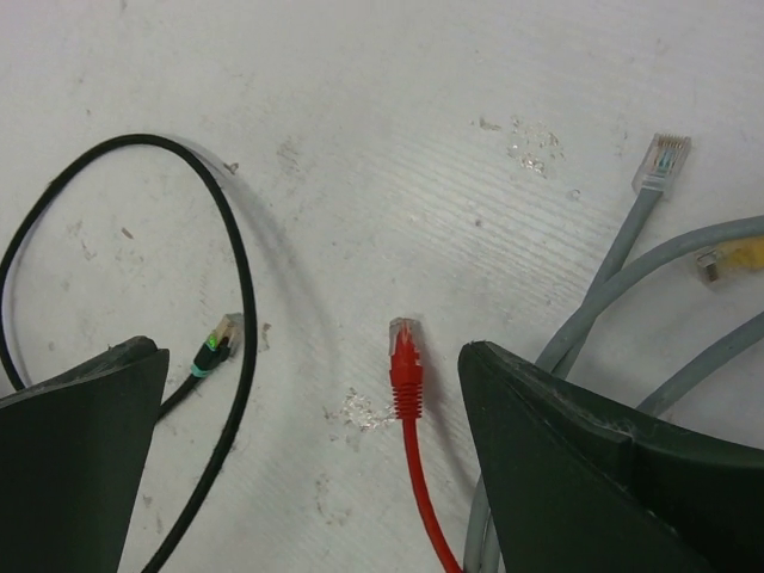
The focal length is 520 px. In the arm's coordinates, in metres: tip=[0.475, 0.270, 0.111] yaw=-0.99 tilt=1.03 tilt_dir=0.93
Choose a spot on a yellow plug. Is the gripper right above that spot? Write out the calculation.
Yellow plug: pixel (751, 253)
Going straight down, the gripper lands at: (413, 339)
Error right in the picture ≈ 0.118 m
Error up in the picture ≈ 0.030 m
Picture right, in the arm's axes = (cos(yaw), sin(yaw)) = (cos(-0.99), sin(-0.99)) = (0.549, -0.836)
Picture up, in the arm's axes = (-sin(yaw), cos(yaw)) = (0.836, 0.549)
Move = error right × picture right + error up × picture up = 0.118 × (0.549, -0.836) + 0.030 × (0.836, 0.549) = (0.090, -0.082) m
Target = tip + move = (0.475, 0.270) + (0.090, -0.082) = (0.565, 0.188) m
Length of the move = √(0.090² + (-0.082)²) = 0.122 m
Lined up (within 0.02 m)? 0.122 ≥ 0.02, so no
